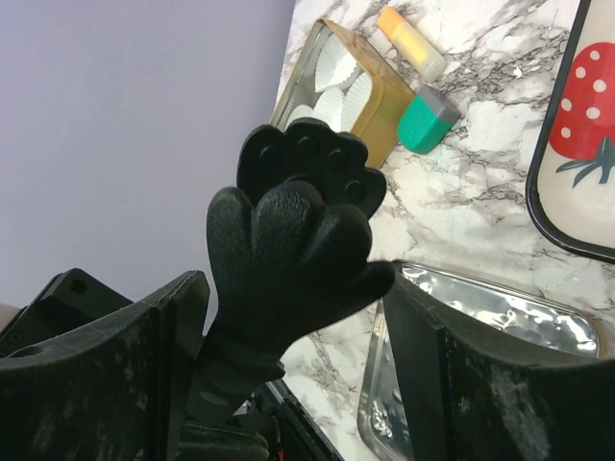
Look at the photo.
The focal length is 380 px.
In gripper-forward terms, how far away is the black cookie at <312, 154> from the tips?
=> Approx. 0.5 in
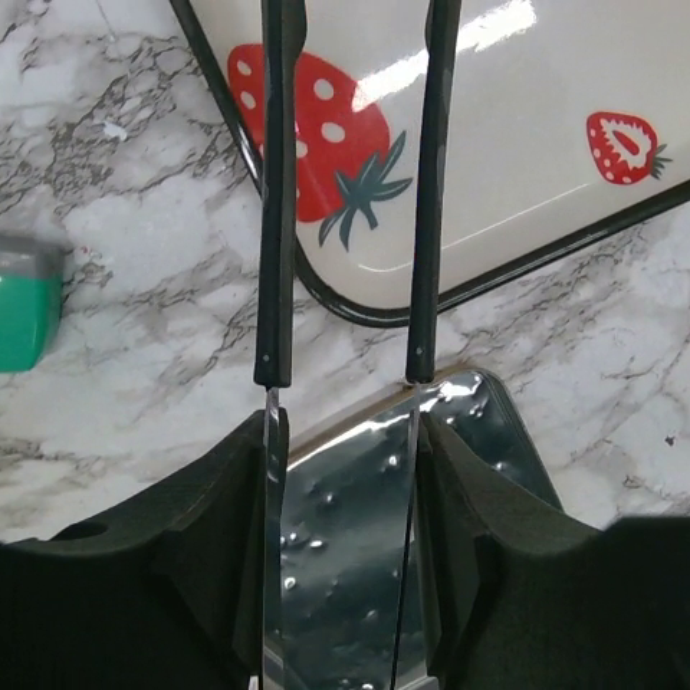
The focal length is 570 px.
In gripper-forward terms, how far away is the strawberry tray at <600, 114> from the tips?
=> Approx. 6.3 in
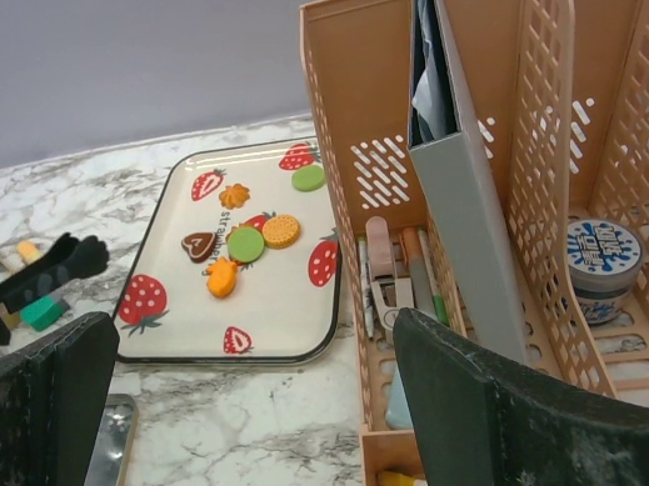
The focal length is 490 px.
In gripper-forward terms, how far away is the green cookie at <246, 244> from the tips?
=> Approx. 12.4 in
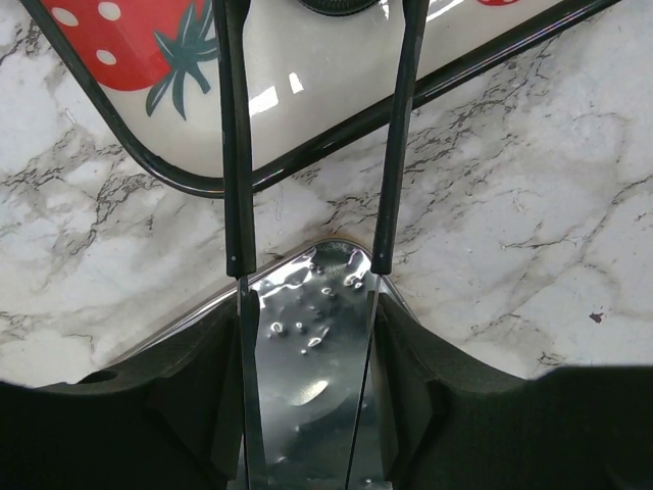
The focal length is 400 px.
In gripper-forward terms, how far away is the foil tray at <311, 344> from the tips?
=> Approx. 0.7 in
